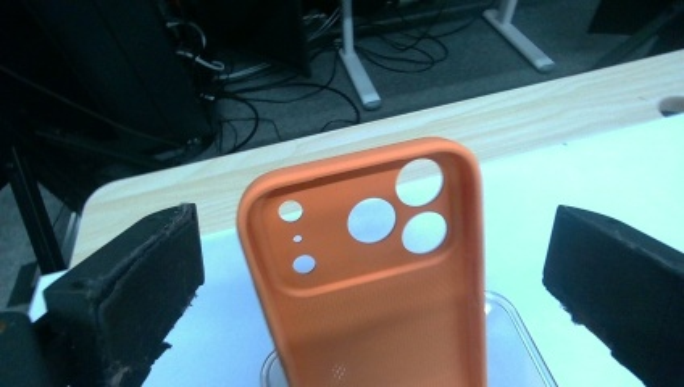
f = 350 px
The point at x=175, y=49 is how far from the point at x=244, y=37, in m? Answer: 0.289m
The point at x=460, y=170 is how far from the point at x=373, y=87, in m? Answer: 1.337m
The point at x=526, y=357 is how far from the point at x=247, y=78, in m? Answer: 1.542m
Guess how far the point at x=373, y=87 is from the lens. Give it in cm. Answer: 138.0cm
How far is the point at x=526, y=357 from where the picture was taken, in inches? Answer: 7.5in
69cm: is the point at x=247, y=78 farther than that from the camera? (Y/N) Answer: Y
